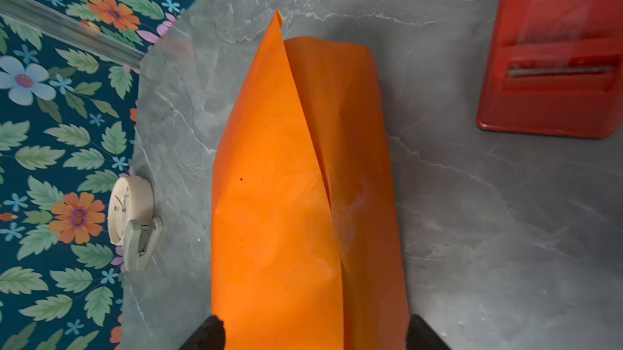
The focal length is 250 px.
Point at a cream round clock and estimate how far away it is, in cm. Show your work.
Position in the image: (130, 212)
Endpoints: (122, 177), (145, 267)
Size in pixels = √((145 − 122)² + (267 − 177)²) = 93 px
Actual size ≈ 17.3 cm
Depth = focal length × actual size ÷ size in pixels = 250 × 17.3 ÷ 93 = 46.5 cm
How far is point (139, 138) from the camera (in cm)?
57.6
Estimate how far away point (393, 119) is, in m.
0.204
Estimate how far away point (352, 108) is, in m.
0.158
